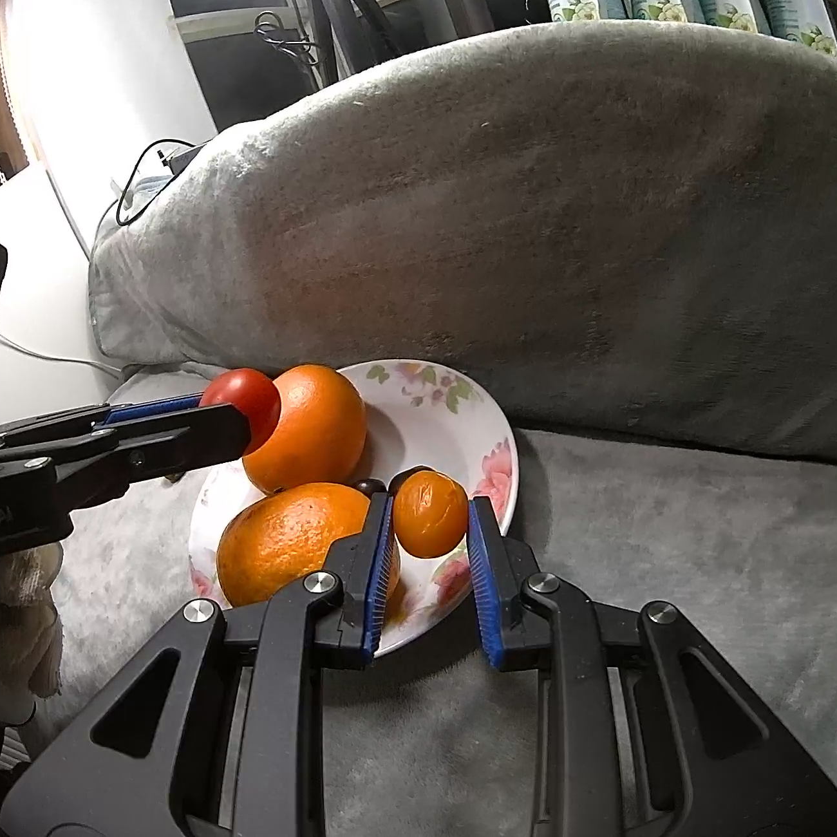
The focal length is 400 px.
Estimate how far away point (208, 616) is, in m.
0.063
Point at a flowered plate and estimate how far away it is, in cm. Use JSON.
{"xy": [431, 416], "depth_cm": 21.8}
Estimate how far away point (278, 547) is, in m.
0.116
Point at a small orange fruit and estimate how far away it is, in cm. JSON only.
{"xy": [431, 507], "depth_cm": 11.3}
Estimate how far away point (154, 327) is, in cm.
40.2
